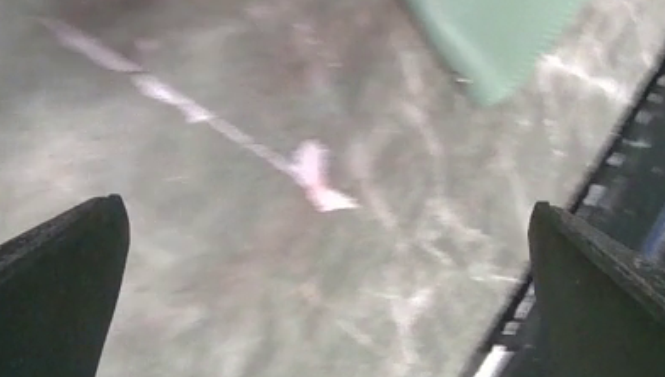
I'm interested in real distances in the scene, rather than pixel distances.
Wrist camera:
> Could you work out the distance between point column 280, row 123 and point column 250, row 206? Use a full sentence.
From point column 280, row 123 to point column 250, row 206 it is 0.027 m.
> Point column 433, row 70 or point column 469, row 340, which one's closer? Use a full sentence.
Of point column 469, row 340 and point column 433, row 70, the one in front from the camera's view is point column 433, row 70.
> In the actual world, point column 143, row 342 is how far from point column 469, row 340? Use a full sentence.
Point column 143, row 342 and point column 469, row 340 are 0.144 m apart.
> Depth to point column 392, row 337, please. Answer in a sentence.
The distance from the camera to point column 392, row 337 comes out to 0.283 m.
